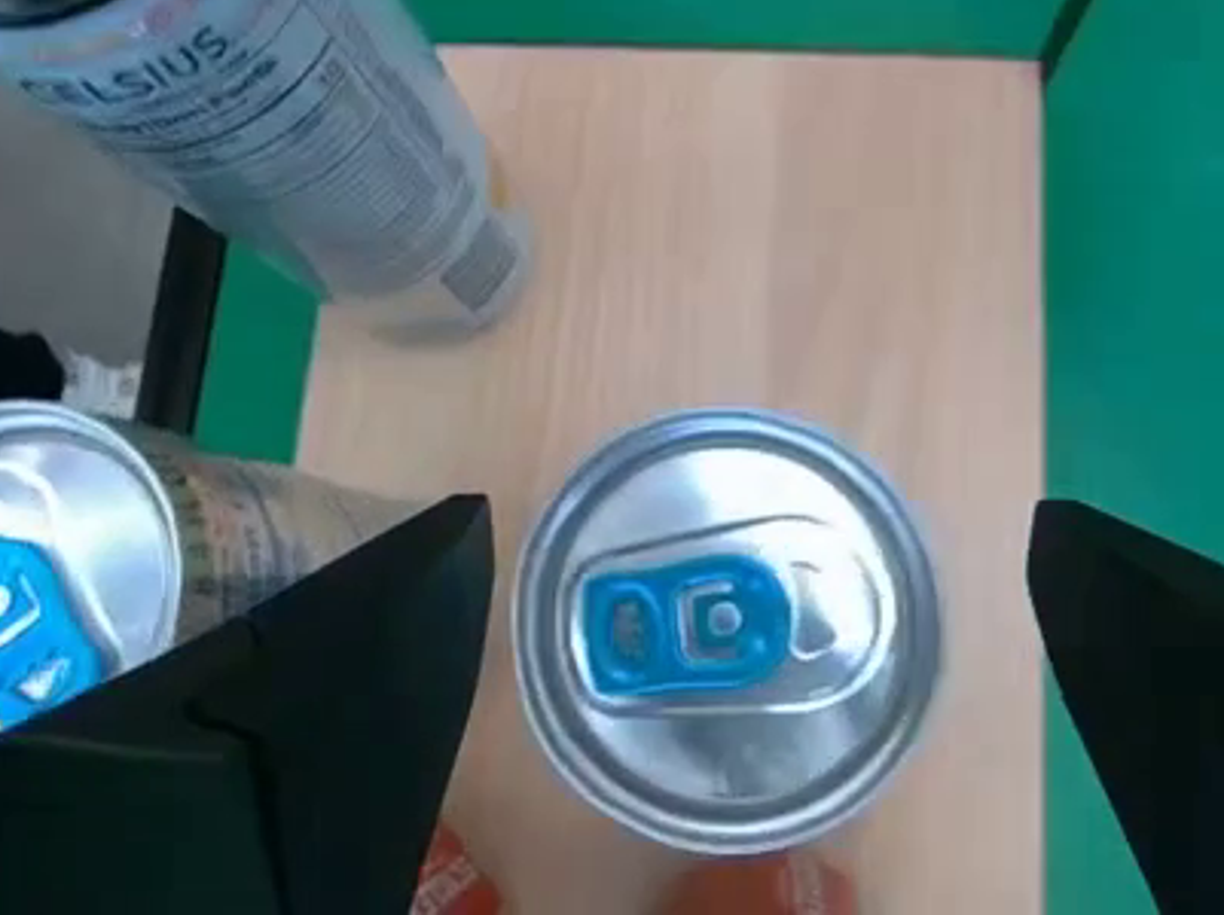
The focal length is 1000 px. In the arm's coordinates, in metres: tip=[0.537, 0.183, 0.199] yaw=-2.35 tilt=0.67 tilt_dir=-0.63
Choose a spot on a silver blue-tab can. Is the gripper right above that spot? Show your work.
Silver blue-tab can: pixel (724, 626)
Spot straight below the gripper: (765, 551)
Gap right in the image: about -0.004 m
Gap up in the image: about -0.008 m
Image right, in the arm's axes = (cos(yaw), sin(yaw)) = (cos(-2.35), sin(-2.35)) = (-0.703, -0.711)
Image up, in the arm's axes = (-sin(yaw), cos(yaw)) = (0.711, -0.703)
Move = gap right * image right + gap up * image up = -0.004 * (-0.703, -0.711) + (-0.008) * (0.711, -0.703) = (-0.003, 0.008) m
Goal = tip + move = (0.537, 0.183) + (-0.003, 0.008) = (0.534, 0.191) m
Distance to move = sqrt((-0.003)^2 + 0.008^2) = 0.009 m
Lined up (within 0.02 m)? 0.009 < 0.02, so yes
